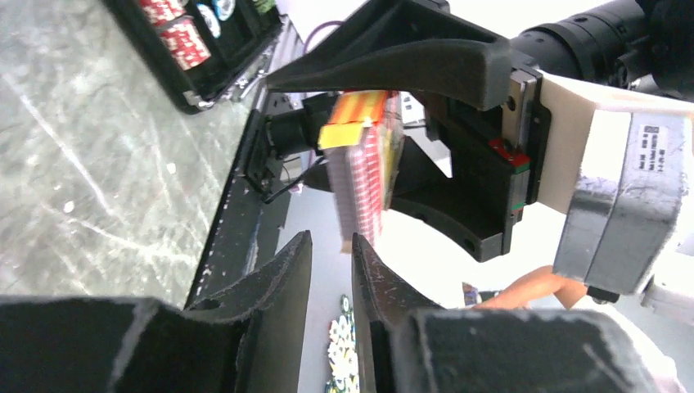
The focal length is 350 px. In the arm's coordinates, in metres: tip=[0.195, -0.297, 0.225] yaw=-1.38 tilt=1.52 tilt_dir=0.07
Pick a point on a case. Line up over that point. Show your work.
Case: pixel (200, 85)
Going straight down, the gripper lands at: (27, 294)
Offset right in the image ~ 0.052 m
Offset up in the image ~ 0.239 m
Image right, in the arm's axes = (cos(yaw), sin(yaw)) = (cos(-1.38), sin(-1.38)) = (0.190, -0.982)
Image up, in the arm's axes = (-sin(yaw), cos(yaw)) = (0.982, 0.190)
Move = offset right * image right + offset up * image up = 0.052 * (0.190, -0.982) + 0.239 * (0.982, 0.190) = (0.245, -0.006) m
New position = tip + move = (0.195, -0.297) + (0.245, -0.006) = (0.440, -0.303) m
Distance to move = sqrt(0.245**2 + (-0.006)**2) = 0.245 m
Lined up before moving (within 0.02 m)? 0.245 >= 0.02, so no
